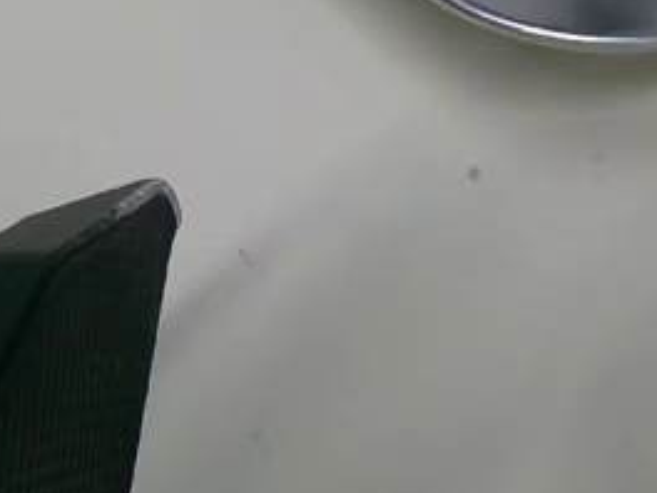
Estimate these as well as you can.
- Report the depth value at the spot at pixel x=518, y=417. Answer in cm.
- Close to 16.0 centimetres.
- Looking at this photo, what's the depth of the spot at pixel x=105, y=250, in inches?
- The spot at pixel x=105, y=250 sits about 3.4 inches away.
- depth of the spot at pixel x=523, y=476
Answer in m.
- Around 0.157 metres.
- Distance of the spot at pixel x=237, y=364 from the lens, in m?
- About 0.167 metres.
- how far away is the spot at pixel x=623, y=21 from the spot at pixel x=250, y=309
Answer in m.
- They're about 0.082 metres apart.
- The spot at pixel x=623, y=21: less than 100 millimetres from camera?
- No.
